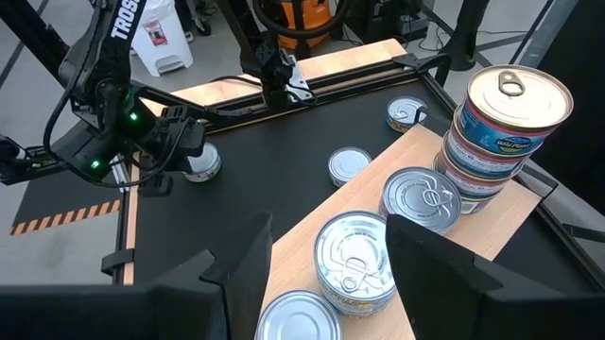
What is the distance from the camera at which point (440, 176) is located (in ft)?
1.165

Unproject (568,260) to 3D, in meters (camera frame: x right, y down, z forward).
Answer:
(0.421, 0.141, 0.480)

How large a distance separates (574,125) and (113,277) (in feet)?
5.613

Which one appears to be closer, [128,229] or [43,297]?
[43,297]

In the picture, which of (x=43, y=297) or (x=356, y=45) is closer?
(x=43, y=297)

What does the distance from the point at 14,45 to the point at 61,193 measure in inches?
84.89

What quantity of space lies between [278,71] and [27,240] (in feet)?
5.828

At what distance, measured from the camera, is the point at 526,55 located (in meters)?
1.361

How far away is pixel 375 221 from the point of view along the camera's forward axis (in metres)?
0.296

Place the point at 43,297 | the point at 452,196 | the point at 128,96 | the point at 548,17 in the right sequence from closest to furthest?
the point at 43,297
the point at 452,196
the point at 128,96
the point at 548,17

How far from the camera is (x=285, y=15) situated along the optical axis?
2.054m

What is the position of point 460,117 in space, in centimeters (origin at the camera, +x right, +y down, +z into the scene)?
(16.0, -5.5, 30.9)

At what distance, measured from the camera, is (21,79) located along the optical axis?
2.521 m

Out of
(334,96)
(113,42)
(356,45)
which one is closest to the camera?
(113,42)

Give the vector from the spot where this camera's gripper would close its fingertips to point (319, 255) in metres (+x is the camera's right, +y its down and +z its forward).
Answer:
(0.003, 0.059, 0.173)

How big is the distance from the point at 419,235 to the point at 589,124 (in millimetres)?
1623

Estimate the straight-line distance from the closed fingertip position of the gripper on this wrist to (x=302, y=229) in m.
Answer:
0.296

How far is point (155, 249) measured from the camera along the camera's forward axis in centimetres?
56.1

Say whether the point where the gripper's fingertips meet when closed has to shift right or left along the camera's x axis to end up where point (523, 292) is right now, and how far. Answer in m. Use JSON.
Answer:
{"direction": "right", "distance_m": 0.031}

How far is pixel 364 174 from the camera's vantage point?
44.2 cm

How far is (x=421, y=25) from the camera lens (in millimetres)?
2261

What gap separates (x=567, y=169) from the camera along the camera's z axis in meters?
1.393

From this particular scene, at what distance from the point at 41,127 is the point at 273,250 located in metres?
2.540

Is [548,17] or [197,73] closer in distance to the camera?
[548,17]

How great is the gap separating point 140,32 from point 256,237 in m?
2.459

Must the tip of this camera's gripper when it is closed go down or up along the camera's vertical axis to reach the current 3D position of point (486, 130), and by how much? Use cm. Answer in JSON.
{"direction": "up", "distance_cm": 5.6}

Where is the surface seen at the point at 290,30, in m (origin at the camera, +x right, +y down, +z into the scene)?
(-0.088, -0.939, 2.026)
